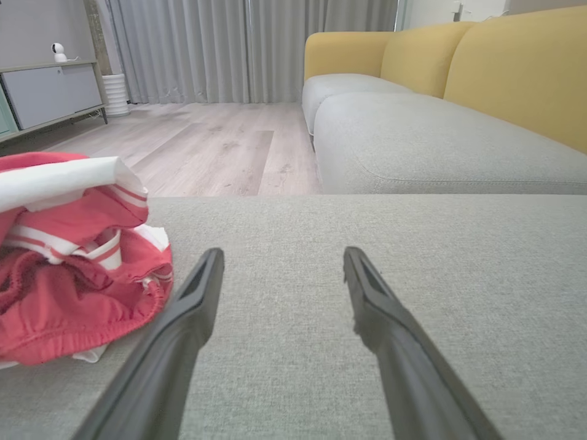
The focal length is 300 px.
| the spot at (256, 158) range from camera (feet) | 5.7 |
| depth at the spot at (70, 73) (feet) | 6.8 |
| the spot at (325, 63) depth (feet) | 8.6 |
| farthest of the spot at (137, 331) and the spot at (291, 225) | spot at (291, 225) |
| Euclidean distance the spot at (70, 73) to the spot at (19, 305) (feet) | 8.7 |
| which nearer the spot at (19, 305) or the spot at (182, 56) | spot at (19, 305) |
